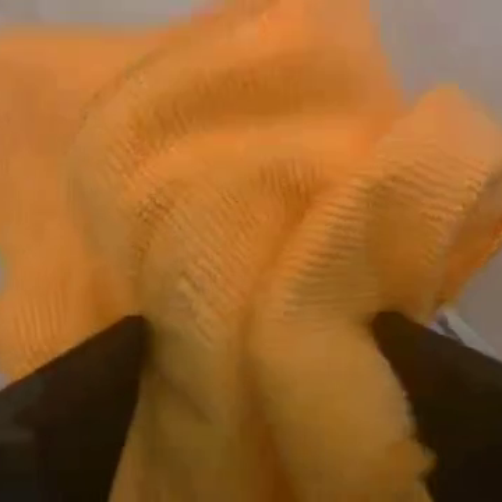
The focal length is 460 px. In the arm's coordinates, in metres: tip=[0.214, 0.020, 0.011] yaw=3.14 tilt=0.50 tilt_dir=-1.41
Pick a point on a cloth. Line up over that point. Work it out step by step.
Cloth: at (241, 209)
Spot straight below the gripper: (260, 331)
Gap right in the image ≈ -0.004 m
Gap up in the image ≈ 0.027 m
Image right, in the arm's axes = (cos(yaw), sin(yaw)) = (cos(3.14), sin(3.14)) = (-1.000, 0.002)
Image up, in the arm's axes = (-sin(yaw), cos(yaw)) = (-0.002, -1.000)
Move = gap right × image right + gap up × image up = -0.004 × (-1.000, 0.002) + 0.027 × (-0.002, -1.000) = (0.004, -0.027) m
Goal = tip + move = (0.214, 0.020) + (0.004, -0.027) = (0.218, -0.007) m
Length of the move = √(0.004² + (-0.027)²) = 0.027 m
Lined up before the move (within 0.02 m)? 0.027 ≥ 0.02, so no
